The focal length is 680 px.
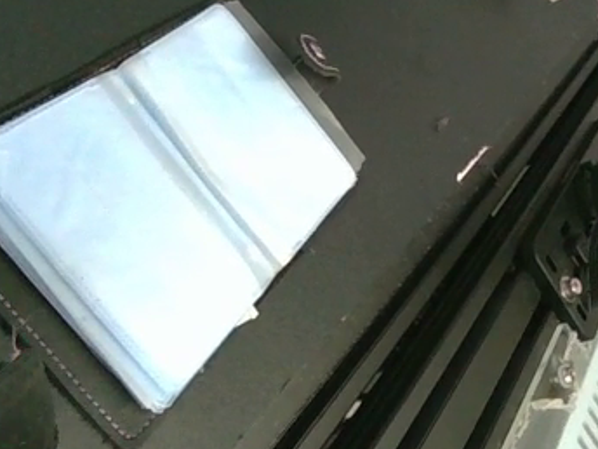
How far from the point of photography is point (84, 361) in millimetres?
212

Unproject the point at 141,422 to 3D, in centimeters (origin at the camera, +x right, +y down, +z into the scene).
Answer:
(-4.7, 5.9, 21.8)

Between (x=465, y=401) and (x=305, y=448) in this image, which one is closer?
(x=305, y=448)

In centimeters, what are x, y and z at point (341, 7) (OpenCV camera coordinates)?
(2.2, -11.2, 34.4)

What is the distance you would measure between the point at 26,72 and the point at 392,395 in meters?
0.19

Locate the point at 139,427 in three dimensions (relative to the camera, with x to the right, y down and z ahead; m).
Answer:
(-0.047, 0.061, 0.217)

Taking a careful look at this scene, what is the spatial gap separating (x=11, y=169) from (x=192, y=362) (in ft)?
0.26

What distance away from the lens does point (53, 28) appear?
0.24 metres

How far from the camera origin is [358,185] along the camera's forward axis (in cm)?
31.3

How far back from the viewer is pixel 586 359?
38.3cm

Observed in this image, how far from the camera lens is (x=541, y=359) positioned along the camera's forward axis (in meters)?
0.36

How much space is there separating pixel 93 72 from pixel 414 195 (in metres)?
0.17

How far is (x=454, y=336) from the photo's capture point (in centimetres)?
32.1

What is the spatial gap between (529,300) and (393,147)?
0.12 meters

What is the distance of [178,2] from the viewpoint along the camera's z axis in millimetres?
278

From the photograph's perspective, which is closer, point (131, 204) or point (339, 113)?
point (131, 204)

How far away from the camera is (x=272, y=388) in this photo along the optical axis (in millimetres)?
253

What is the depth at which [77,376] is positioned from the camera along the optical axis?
0.688 ft

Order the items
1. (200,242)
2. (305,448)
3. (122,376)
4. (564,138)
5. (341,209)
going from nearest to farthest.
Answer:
(122,376) → (200,242) → (305,448) → (341,209) → (564,138)

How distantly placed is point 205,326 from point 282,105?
0.10 metres

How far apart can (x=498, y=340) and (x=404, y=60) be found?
0.511ft

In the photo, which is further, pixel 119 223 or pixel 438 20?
pixel 438 20

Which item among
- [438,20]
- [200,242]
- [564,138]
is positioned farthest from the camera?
[564,138]
